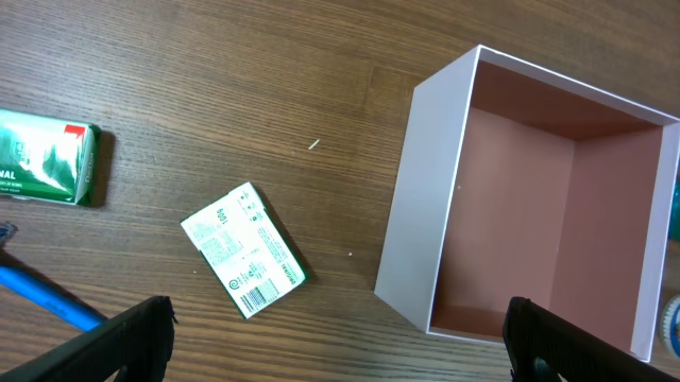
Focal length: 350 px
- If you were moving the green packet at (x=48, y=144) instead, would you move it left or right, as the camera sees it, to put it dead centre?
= right
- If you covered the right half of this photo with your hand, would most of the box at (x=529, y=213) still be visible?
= no
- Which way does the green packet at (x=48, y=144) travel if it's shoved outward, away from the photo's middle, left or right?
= left
